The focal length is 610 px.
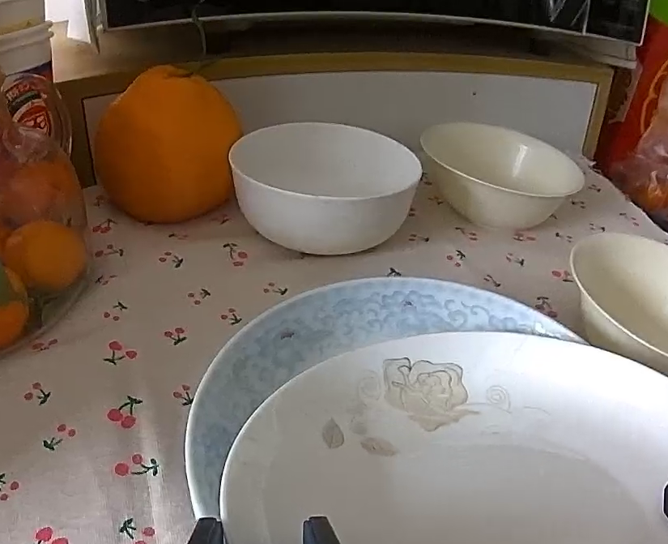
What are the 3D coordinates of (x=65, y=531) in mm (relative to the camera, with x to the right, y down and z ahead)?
(-95, 89, 183)

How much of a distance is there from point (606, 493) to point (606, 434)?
0.022m

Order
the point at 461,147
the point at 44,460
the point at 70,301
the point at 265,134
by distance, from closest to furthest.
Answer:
the point at 44,460, the point at 70,301, the point at 265,134, the point at 461,147

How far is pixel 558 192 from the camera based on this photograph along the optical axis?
394 millimetres

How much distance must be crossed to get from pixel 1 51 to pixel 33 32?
0.025 m

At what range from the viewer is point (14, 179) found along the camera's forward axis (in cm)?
25.5

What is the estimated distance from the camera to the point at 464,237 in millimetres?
373

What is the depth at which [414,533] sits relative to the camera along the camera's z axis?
0.176 metres

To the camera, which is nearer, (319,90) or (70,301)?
(70,301)

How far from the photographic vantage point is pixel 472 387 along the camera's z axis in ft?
0.706

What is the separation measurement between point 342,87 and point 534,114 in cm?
19.1

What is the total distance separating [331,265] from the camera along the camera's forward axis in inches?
13.13

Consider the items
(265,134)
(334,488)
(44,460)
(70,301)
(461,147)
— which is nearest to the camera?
(334,488)

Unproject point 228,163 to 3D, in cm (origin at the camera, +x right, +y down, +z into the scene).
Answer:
(-6.0, -6.5, 34.8)

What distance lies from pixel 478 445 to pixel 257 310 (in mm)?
137

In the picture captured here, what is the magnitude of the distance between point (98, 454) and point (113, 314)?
0.086 metres

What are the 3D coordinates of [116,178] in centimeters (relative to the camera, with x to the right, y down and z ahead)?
(-12.7, -5.9, 34.1)

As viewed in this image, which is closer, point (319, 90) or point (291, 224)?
point (291, 224)

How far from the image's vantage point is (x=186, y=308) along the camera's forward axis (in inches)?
11.56

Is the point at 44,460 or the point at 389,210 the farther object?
the point at 389,210

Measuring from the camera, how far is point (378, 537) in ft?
0.565

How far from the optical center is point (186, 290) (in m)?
0.305

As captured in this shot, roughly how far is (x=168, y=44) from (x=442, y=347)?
0.335 m
